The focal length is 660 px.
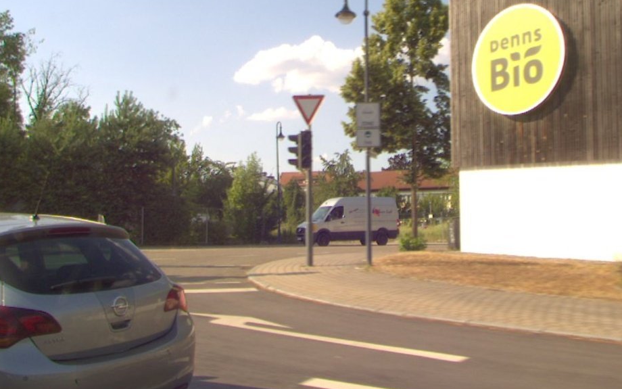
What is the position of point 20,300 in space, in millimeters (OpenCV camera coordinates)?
(-1485, 523, 3422)

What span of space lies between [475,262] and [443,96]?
315 inches

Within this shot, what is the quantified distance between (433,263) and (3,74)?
51.8 meters

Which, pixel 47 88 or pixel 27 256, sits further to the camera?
pixel 47 88

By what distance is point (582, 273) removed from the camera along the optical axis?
14506mm

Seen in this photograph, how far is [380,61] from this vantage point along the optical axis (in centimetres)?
2254

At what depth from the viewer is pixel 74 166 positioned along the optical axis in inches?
1325

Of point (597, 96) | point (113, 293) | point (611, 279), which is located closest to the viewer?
point (113, 293)

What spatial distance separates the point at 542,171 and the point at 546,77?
253cm

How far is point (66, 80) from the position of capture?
63.9 meters

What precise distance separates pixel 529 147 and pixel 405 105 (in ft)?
15.5

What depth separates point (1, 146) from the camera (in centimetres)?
3278

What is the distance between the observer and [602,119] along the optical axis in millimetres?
17214

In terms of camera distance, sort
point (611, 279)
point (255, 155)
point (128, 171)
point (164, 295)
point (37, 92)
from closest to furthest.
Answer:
point (164, 295) → point (611, 279) → point (128, 171) → point (255, 155) → point (37, 92)

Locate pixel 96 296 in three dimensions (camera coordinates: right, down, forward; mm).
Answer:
(-1131, 517, 3514)

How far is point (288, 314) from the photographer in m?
9.52

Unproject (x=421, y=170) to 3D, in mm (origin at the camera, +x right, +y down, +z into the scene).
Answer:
(4019, -851, 23924)

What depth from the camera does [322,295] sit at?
36.9 feet

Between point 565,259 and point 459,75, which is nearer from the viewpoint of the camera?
point 565,259

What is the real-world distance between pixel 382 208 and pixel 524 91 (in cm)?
1854

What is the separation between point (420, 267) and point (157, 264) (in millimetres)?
12316

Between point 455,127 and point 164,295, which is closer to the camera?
point 164,295

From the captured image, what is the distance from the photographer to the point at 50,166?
33427mm
